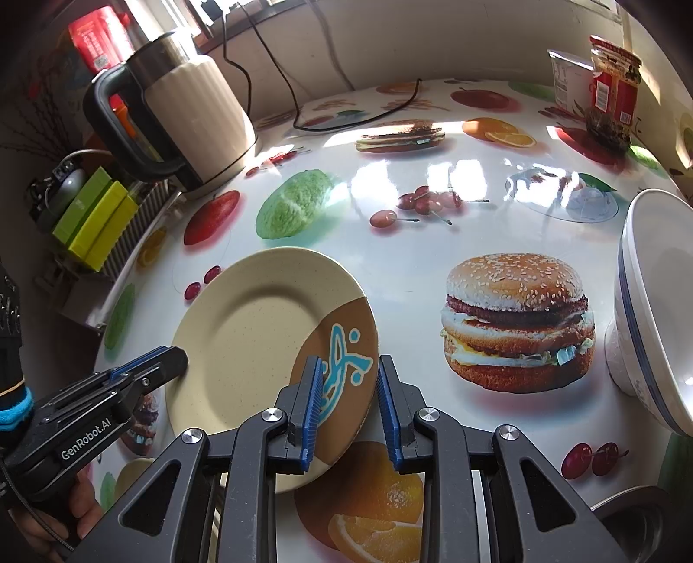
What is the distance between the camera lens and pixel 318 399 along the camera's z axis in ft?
0.33

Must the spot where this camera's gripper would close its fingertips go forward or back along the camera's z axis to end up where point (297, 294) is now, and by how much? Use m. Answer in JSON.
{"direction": "forward", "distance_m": 0.022}

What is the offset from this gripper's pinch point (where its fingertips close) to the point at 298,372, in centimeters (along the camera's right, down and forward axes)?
(-2.6, 0.4, 0.3)

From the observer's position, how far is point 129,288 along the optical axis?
0.26 metres

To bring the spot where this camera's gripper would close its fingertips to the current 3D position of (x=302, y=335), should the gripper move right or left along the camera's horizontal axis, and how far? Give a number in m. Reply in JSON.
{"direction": "left", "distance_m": 0.025}

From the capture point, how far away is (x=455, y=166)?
0.19m

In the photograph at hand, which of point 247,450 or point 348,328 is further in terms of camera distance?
point 348,328

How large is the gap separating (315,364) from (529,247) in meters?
0.14

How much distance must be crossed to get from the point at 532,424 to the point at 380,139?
0.892 ft

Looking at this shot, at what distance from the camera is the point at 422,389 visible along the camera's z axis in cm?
11.9

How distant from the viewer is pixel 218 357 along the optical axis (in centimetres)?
15.4

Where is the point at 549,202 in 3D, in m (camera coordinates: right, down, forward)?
(0.149, -0.067, 0.145)

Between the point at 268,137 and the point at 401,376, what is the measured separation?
0.38 meters

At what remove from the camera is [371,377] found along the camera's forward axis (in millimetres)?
109

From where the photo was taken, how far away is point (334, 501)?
101 millimetres

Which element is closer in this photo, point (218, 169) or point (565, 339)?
point (565, 339)

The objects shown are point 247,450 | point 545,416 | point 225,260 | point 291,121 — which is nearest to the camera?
point 247,450

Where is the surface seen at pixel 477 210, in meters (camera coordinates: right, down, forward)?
(0.090, -0.058, 0.160)

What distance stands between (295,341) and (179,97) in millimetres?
303

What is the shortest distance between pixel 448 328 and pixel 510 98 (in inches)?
13.84

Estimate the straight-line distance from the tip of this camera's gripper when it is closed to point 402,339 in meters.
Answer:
0.03

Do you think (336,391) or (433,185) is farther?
(433,185)

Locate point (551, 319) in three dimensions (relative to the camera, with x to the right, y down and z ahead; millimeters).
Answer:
(110, 13, 111)

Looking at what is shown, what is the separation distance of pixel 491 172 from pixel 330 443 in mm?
216

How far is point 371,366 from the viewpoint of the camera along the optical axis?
11.1 centimetres

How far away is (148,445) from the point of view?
5.73 inches

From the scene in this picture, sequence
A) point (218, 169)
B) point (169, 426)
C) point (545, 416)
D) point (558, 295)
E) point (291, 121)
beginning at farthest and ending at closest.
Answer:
point (291, 121), point (218, 169), point (169, 426), point (558, 295), point (545, 416)
